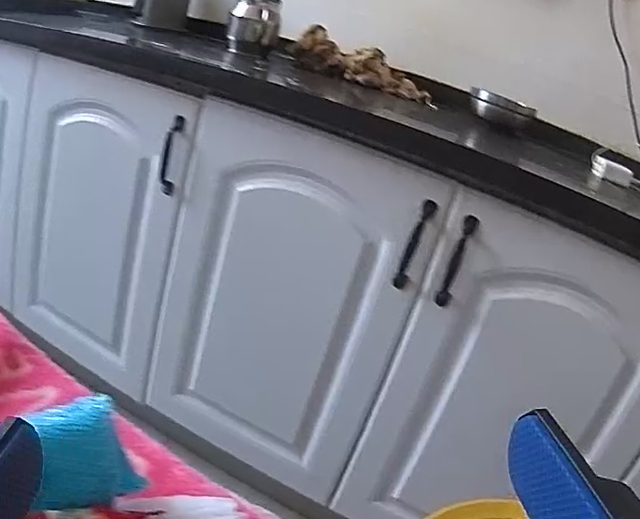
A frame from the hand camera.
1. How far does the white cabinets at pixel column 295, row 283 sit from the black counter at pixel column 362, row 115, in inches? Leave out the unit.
10.5
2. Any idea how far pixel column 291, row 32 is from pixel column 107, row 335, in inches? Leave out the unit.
32.6
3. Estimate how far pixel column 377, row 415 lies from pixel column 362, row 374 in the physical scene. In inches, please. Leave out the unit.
2.8
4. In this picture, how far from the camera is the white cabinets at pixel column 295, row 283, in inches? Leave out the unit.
33.3
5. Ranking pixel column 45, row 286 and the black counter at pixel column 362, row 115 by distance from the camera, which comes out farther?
pixel column 45, row 286
